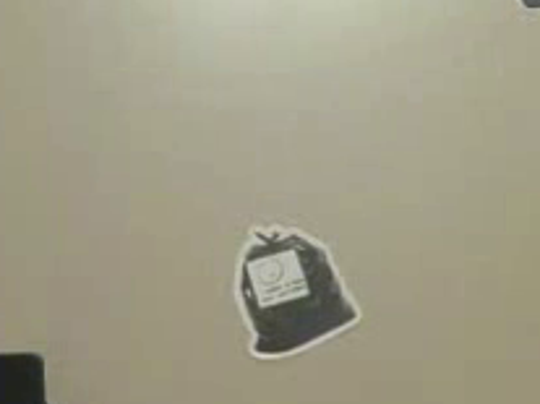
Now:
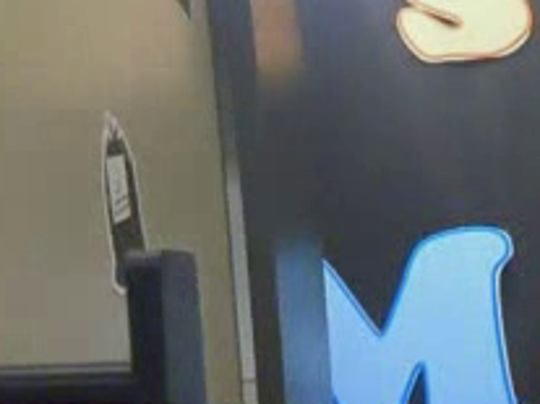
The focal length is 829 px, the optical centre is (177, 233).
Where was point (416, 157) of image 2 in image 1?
out of view
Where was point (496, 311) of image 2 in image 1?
out of view
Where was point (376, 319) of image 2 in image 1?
out of view
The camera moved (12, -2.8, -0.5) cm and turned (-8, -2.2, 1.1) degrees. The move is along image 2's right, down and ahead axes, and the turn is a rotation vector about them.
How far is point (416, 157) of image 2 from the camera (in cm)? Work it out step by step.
Same point in image 1: out of view, so can't triangulate
Depth ≈ 97.9 cm
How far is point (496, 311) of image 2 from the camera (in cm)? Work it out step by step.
Same point in image 1: out of view, so can't triangulate
Depth ≈ 90.8 cm
